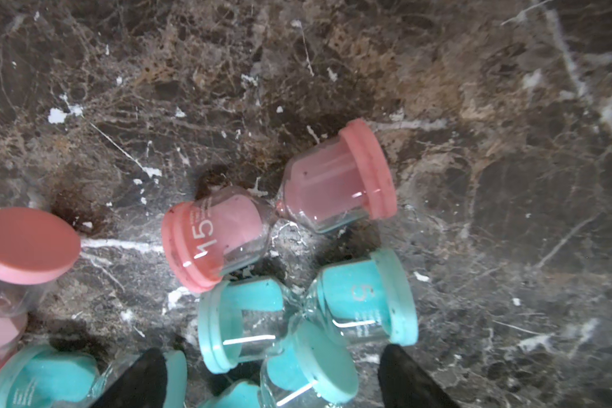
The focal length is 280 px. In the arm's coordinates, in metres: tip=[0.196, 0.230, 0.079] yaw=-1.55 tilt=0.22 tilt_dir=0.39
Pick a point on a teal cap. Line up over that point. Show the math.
Teal cap: at (45, 375)
Spot straight below the gripper: (284, 261)
Offset right in the picture: about -0.141 m
Offset up in the picture: about -0.063 m
Picture right, in the arm's axes = (cos(yaw), sin(yaw)) = (cos(-1.55), sin(-1.55)) = (0.021, -1.000)
Picture up, in the arm's axes = (-sin(yaw), cos(yaw)) = (1.000, 0.021)
Move = offset right * picture right + offset up * picture up = -0.141 * (0.021, -1.000) + (-0.063) * (1.000, 0.021) = (-0.066, 0.140) m
Target = tip + move = (0.196, 0.230) + (-0.066, 0.140) = (0.130, 0.370) m
Distance to move = sqrt((-0.066)^2 + 0.140^2) = 0.155 m
Already lined up (within 0.02 m)? 0.155 >= 0.02, so no
